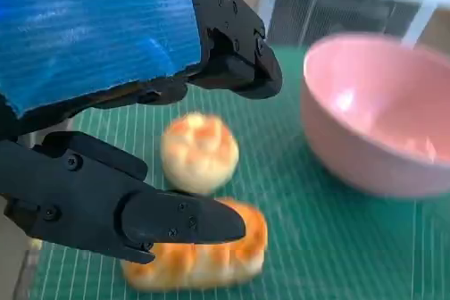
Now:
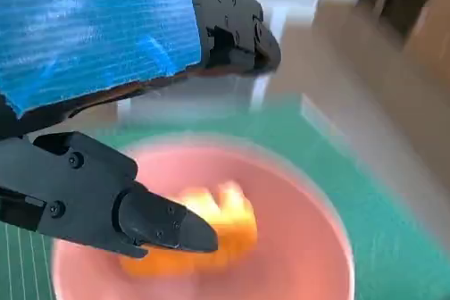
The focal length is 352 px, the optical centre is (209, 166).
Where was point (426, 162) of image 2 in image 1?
out of view
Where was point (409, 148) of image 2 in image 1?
out of view
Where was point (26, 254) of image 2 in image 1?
[234, 110]
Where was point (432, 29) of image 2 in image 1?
out of view
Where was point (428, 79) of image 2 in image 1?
out of view
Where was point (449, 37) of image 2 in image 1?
out of view
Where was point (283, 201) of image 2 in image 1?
out of view
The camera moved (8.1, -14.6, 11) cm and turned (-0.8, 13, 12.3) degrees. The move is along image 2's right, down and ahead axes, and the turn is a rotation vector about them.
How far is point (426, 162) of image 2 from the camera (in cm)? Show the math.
In image 1: out of view, so can't triangulate
Depth ≈ 158.4 cm
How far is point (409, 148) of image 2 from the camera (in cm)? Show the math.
In image 1: out of view, so can't triangulate
Depth ≈ 163.7 cm
